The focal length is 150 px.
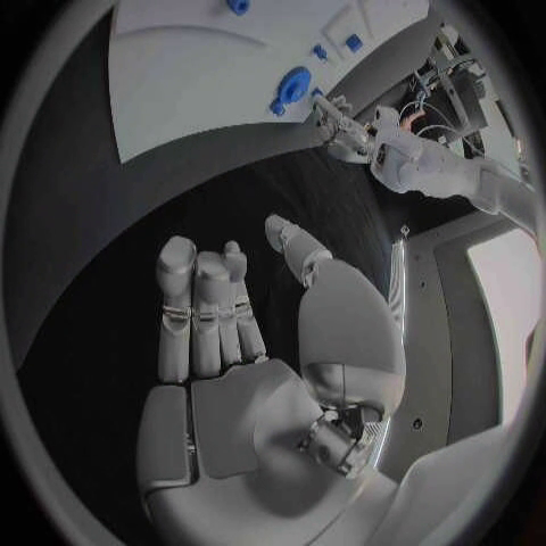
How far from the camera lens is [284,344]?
60.5 centimetres

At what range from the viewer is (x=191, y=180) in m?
0.249

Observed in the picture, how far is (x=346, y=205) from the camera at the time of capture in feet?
4.803

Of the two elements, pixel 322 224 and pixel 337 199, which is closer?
pixel 322 224

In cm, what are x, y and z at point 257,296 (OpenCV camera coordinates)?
(-4.2, 7.4, 58.4)

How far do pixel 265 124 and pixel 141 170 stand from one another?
0.235 m

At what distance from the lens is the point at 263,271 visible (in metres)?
0.629

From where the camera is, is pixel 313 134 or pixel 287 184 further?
pixel 287 184

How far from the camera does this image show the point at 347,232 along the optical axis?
1.311 meters

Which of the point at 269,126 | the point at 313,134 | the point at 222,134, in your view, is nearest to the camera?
the point at 222,134

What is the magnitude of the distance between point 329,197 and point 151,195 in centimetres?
133.1

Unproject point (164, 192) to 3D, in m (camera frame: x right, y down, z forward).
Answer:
(-0.179, -0.109, 0.215)

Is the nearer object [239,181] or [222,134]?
[222,134]

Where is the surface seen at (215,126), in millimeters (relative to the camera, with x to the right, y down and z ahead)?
(-74, -162, 170)

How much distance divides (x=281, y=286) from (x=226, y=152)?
49.5cm

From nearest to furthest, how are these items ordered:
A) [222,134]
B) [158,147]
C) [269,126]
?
[158,147] → [222,134] → [269,126]

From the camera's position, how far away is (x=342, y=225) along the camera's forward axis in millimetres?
1277

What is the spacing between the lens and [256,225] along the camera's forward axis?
2.164ft

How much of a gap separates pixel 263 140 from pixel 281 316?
20.29 inches

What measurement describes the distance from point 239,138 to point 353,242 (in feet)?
4.665

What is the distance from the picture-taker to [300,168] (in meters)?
1.030

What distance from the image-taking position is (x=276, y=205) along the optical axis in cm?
77.4

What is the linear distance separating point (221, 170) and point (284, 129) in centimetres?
18.0
